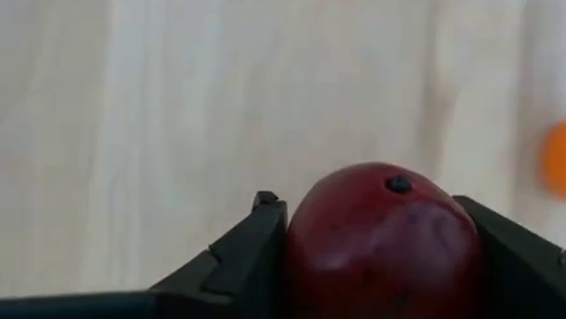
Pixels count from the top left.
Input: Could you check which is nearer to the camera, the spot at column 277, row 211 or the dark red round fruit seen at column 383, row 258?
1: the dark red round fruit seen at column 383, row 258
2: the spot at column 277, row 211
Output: 1
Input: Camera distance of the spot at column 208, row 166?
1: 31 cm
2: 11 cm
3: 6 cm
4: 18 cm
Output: 4
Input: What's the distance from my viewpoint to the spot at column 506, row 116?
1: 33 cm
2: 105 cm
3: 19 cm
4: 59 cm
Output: 3
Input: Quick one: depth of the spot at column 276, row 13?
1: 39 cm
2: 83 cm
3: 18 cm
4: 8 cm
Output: 3
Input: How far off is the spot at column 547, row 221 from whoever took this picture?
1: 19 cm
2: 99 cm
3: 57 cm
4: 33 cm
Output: 1
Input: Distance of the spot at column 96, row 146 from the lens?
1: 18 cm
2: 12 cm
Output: 1
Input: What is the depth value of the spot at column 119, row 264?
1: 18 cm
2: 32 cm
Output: 1
